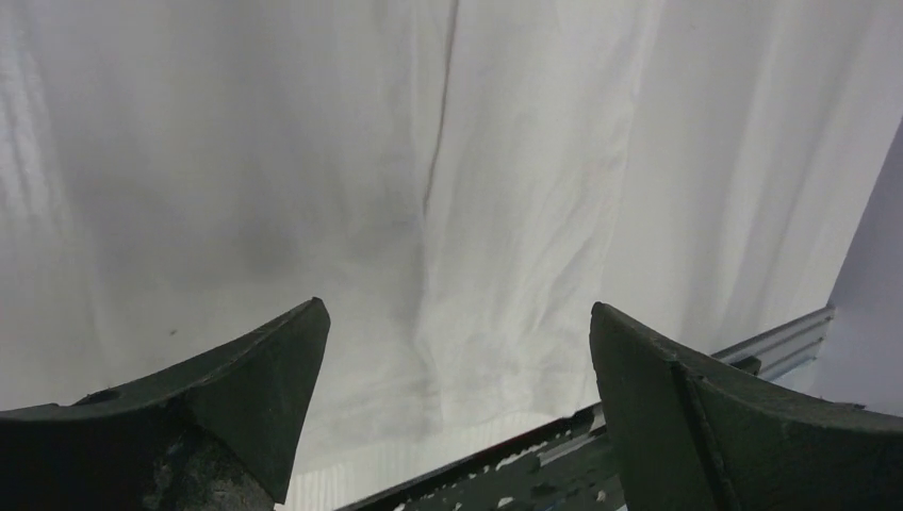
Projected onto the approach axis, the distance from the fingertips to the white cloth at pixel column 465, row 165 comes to 7 cm.
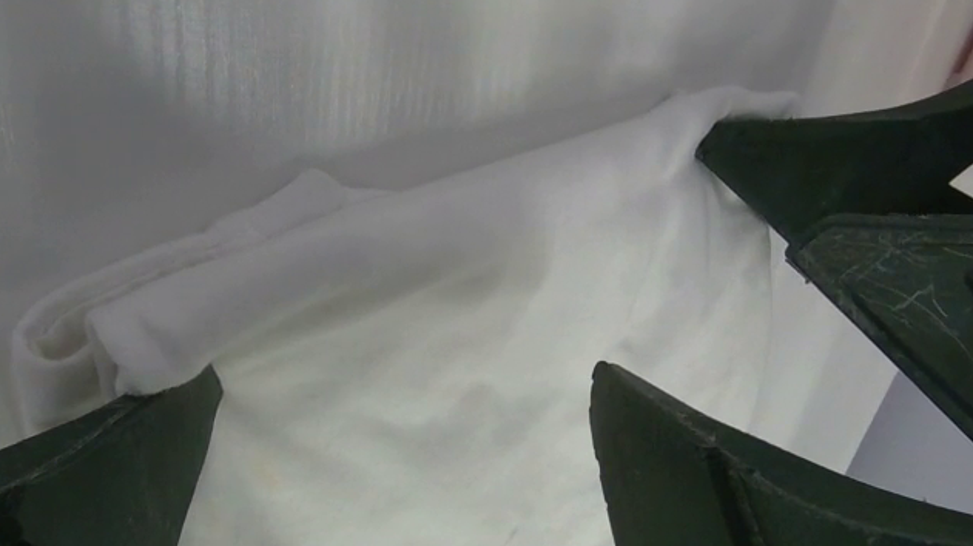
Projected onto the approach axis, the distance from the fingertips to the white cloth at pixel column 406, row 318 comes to 2 cm.
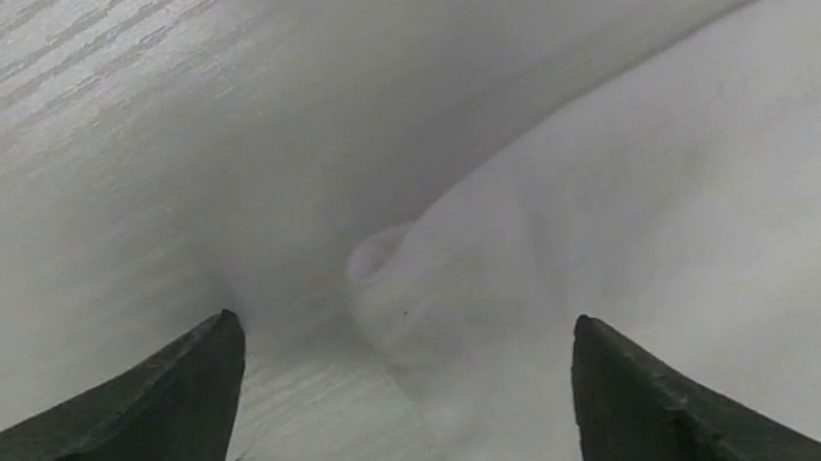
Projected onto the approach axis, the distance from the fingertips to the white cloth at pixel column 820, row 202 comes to 3 cm.
